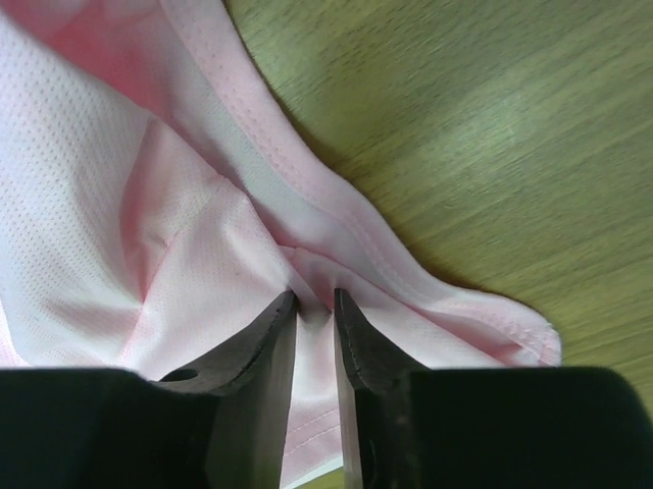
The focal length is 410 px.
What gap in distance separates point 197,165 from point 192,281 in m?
0.044

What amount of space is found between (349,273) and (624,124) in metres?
0.095

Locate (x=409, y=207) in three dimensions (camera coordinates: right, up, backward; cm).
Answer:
(2.7, 1.3, -13.4)

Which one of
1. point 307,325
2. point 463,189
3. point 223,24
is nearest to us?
point 223,24

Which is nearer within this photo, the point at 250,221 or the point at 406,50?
the point at 406,50

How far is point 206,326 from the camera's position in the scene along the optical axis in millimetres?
158

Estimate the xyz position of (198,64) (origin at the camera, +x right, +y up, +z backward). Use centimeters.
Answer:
(-3.7, 5.3, -11.5)

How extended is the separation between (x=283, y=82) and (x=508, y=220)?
85 millimetres

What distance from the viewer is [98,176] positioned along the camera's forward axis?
11.7 cm

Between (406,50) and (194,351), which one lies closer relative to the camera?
(406,50)

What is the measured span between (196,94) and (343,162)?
0.049 m

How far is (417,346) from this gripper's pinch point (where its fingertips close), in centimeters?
4.7

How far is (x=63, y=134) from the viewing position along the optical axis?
0.351 feet

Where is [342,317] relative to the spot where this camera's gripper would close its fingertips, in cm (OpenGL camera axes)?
(0.9, 0.0, 3.5)

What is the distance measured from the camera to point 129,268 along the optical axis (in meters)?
0.142

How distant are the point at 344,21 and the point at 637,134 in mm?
90

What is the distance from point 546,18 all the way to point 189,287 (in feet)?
0.454

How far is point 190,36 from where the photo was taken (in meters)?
0.111

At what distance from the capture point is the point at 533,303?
15.1 cm

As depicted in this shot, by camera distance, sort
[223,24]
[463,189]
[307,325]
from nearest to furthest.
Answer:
[223,24]
[463,189]
[307,325]

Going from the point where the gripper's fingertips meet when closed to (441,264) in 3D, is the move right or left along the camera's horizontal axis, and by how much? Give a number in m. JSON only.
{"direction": "right", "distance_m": 0.046}

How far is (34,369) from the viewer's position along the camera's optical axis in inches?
1.36

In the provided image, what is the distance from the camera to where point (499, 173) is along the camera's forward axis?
0.126m

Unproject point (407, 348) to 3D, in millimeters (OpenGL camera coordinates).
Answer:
(32, -41, -161)

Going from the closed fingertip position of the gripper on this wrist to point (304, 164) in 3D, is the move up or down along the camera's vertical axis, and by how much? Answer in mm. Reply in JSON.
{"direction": "up", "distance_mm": 45}

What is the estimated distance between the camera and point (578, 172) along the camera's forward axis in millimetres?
124
